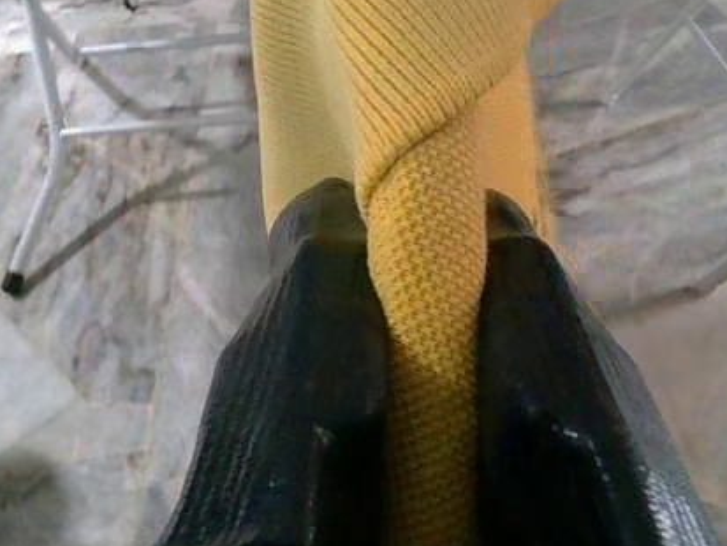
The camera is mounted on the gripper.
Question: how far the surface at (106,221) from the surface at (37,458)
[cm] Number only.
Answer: 37.7

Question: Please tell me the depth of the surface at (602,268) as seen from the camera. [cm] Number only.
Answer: 99.8

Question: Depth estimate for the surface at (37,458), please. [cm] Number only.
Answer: 90.0

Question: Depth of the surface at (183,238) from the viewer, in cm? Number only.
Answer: 108.3

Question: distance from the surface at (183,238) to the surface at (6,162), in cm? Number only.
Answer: 38.5

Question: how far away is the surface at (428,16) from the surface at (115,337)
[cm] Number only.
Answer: 99.1

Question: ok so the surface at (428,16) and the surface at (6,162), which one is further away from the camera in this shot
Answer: surface at (6,162)

